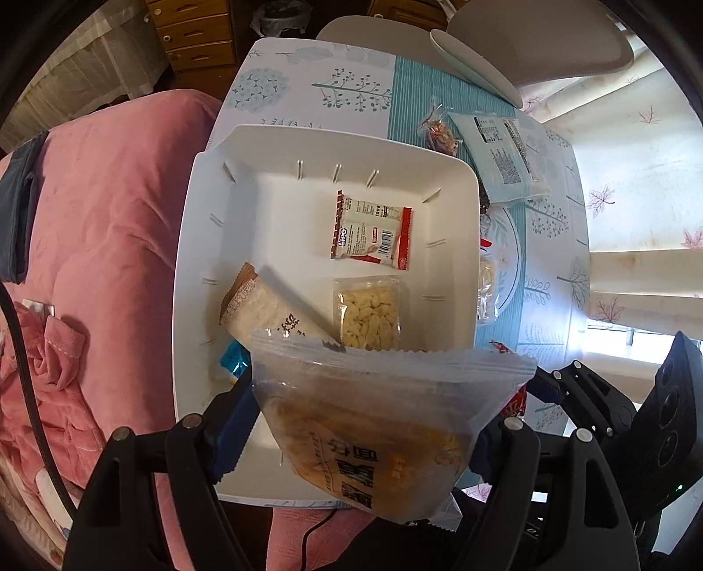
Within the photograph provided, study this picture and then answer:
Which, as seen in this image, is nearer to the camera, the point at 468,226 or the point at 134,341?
the point at 468,226

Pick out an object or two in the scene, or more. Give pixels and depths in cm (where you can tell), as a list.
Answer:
- long wrapper [268, 307]: 23.2 cm
- barcode packet [371, 234]: 26.6 cm
- bin [457, 185]: 23.2 cm
- puffed-snack packet [369, 312]: 25.2 cm
- table [307, 83]: 26.6 cm
- bed [114, 211]

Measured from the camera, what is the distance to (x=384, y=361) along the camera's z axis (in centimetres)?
7.5

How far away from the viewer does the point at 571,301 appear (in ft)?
1.17

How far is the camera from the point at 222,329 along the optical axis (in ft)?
0.83

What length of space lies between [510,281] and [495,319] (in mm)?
59

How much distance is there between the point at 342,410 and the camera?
77 millimetres

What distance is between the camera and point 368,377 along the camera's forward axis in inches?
2.86

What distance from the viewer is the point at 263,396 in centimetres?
8.7

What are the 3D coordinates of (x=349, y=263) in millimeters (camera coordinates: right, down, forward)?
(-1, -36, 278)

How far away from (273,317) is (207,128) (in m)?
0.47

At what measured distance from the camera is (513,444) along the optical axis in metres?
0.06

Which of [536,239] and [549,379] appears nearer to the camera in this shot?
[549,379]

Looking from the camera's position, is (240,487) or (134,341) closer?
(240,487)

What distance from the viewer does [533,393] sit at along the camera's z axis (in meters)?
0.15

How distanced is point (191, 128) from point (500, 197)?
1.784ft

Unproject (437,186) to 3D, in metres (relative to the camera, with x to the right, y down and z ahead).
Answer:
(0.092, -0.117, 0.257)

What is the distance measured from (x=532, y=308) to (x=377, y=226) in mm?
266
